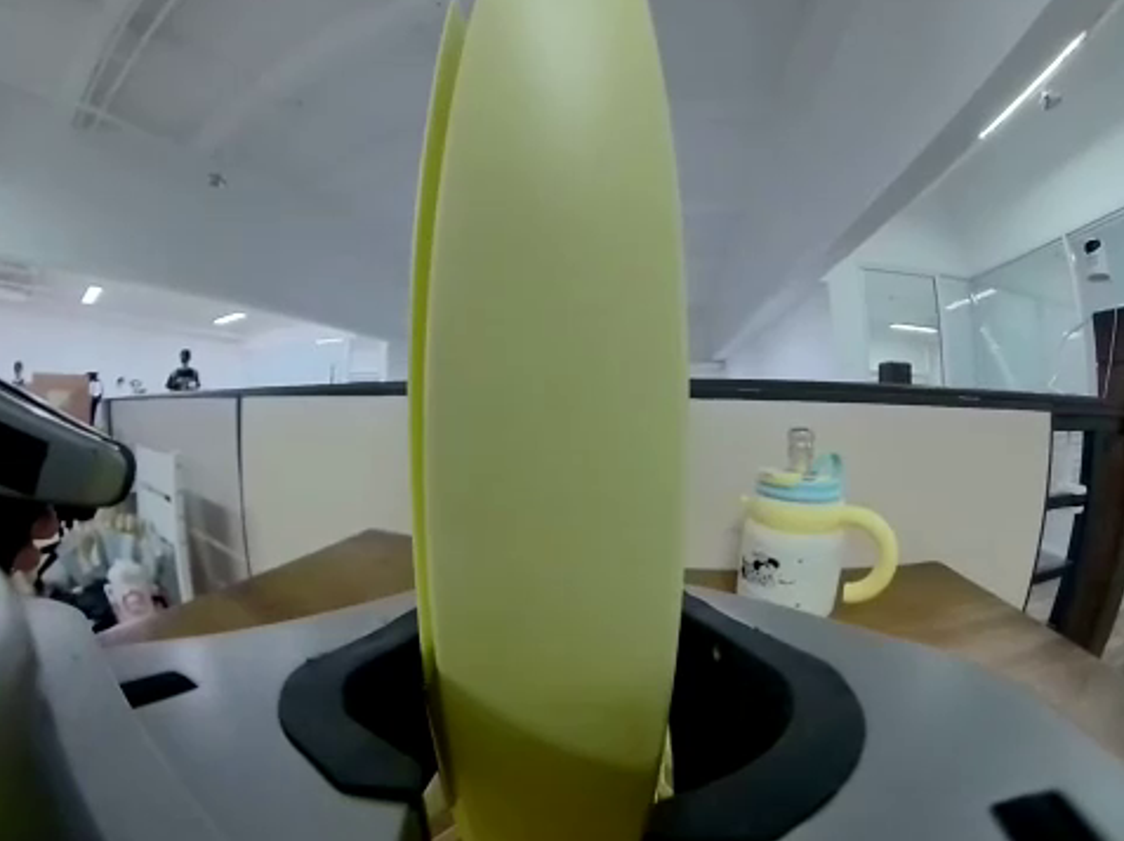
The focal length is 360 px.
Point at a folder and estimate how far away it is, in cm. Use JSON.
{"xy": [545, 404], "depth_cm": 6.3}
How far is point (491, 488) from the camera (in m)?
0.064
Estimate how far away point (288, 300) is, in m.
3.954
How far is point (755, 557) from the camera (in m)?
0.359
